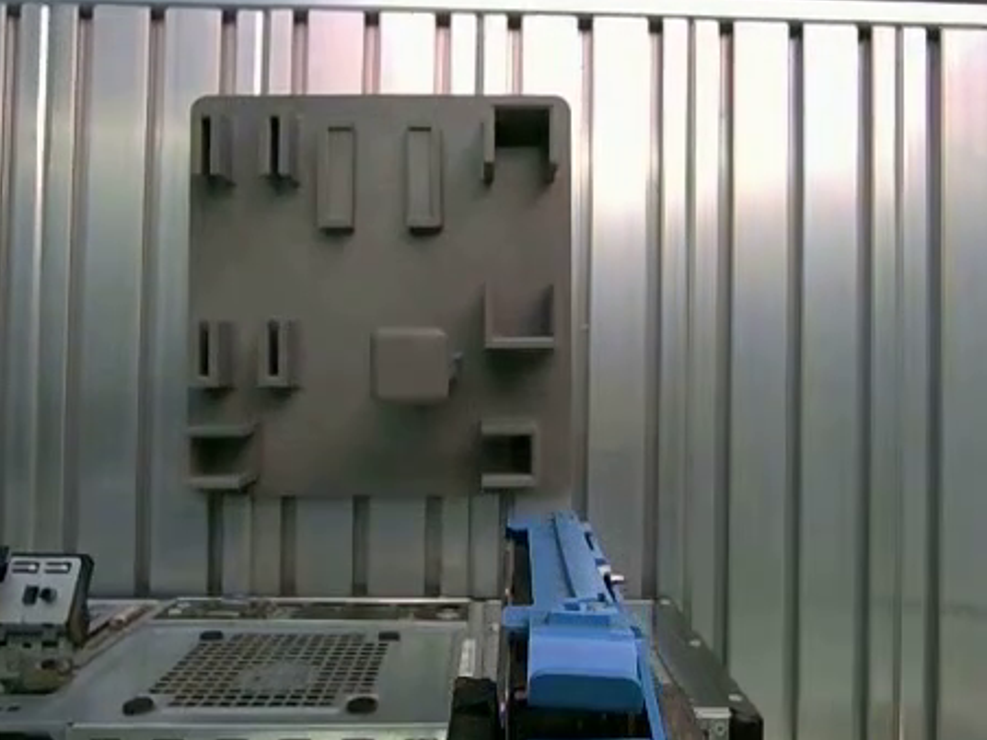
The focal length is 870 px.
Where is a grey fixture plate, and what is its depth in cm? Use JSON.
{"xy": [379, 349], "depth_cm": 33.2}
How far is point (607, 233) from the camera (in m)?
0.481
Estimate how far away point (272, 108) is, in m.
0.451
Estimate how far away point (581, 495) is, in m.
0.478
